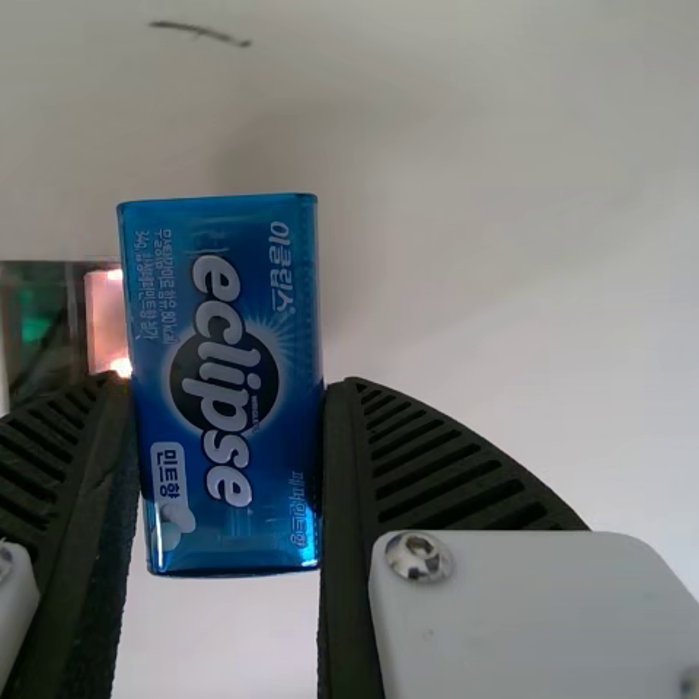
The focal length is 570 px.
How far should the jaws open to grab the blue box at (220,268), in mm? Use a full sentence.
The real-world width of the blue box at (220,268) is close to 37 millimeters.

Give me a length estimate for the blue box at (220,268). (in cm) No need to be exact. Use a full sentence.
Lengthwise, the blue box at (220,268) comes in at around 7 centimeters.

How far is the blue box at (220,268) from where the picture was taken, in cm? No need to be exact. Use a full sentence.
The range from the camera to the blue box at (220,268) is 11 centimeters.

